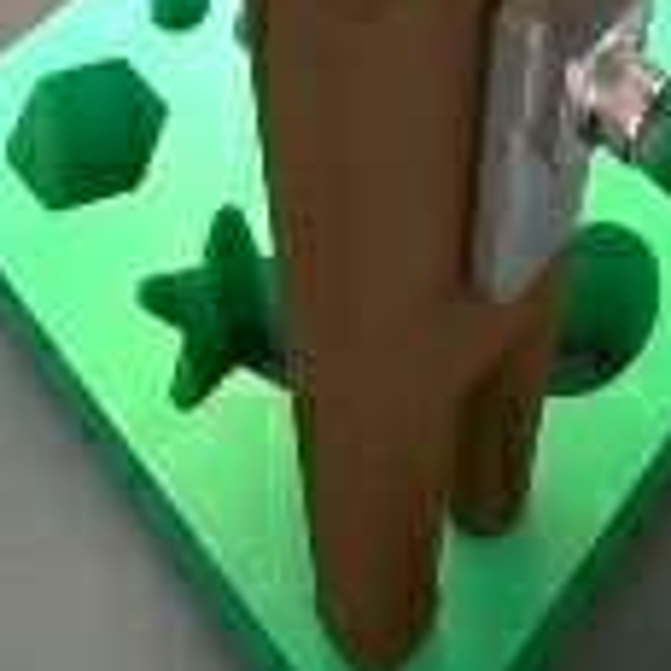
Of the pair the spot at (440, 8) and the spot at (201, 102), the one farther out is the spot at (201, 102).
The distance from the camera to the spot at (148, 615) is 28.4 cm.
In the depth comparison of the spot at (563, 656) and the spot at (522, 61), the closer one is the spot at (522, 61).
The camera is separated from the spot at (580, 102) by 12.5 cm.
